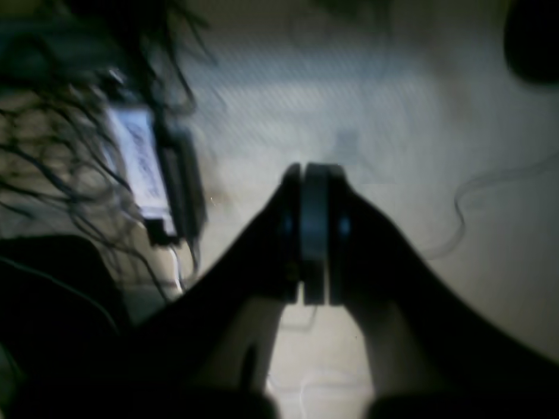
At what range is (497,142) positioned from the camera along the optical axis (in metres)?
0.216

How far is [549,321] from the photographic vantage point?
280 millimetres

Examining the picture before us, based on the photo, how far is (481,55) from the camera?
0.193 m

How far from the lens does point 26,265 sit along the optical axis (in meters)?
0.290

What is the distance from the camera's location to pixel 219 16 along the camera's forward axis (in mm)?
197

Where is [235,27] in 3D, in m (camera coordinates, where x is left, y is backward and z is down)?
(0.025, -0.199, -0.109)

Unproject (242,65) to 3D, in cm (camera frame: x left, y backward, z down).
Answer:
(2.2, -20.8, -9.1)

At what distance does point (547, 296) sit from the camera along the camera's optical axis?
0.269 m

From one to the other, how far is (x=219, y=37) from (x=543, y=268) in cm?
31.4

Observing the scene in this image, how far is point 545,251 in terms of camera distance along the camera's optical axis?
25.1cm

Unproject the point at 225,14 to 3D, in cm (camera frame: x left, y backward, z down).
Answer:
(3.1, -19.7, -11.5)

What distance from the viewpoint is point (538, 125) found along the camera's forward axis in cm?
21.0

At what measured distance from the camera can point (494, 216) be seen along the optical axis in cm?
24.1

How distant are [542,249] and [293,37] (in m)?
0.261

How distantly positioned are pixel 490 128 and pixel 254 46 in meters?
0.169
